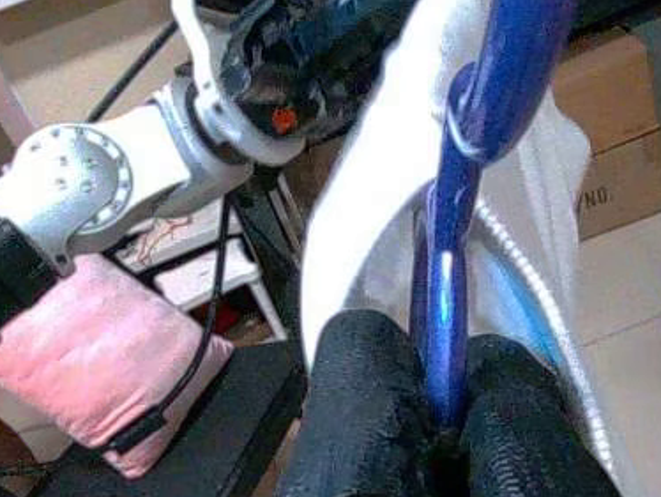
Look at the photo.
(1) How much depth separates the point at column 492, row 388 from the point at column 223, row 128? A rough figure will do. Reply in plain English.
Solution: The front-to-back separation from the point at column 492, row 388 back to the point at column 223, row 128 is 10 inches.
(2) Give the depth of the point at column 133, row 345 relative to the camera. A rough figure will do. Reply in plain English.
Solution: The distance from the camera to the point at column 133, row 345 is 36 inches.
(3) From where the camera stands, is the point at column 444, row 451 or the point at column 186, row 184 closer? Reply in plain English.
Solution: Depth-wise, of the point at column 444, row 451 and the point at column 186, row 184, the nearer is the point at column 444, row 451.
